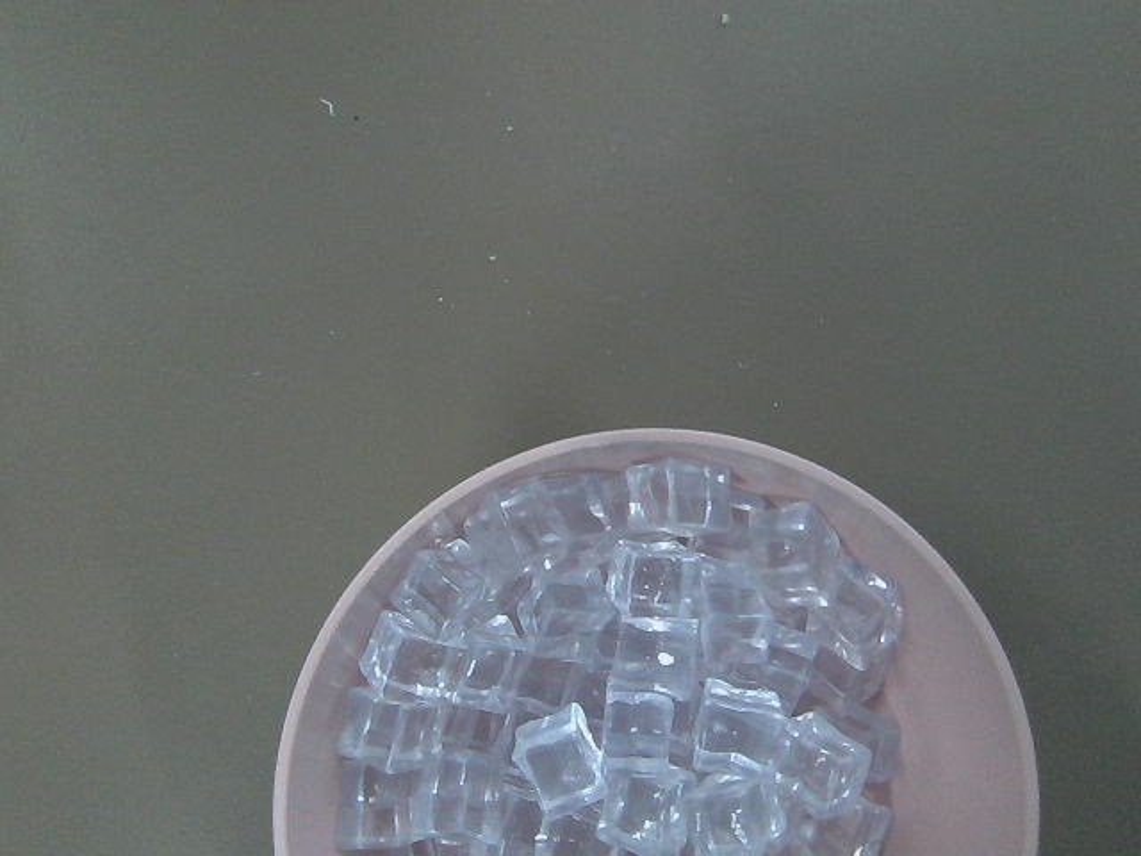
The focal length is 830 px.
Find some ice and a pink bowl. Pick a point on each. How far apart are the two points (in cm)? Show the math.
Ice: at (557, 753), depth ≈ 25.1 cm
Pink bowl: at (965, 785), depth ≈ 23.9 cm
Offset in the image plane ≈ 11.8 cm
Depth offset = 25.1 - 23.9 = 1.2 cm
Straight-line distance = sqrt(offset in the image plane^2 + depth offset^2) = sqrt(11.8^2 + 1.2^2) = 11.9 cm
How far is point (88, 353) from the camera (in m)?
0.313
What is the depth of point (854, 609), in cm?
25.1
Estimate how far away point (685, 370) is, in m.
0.316
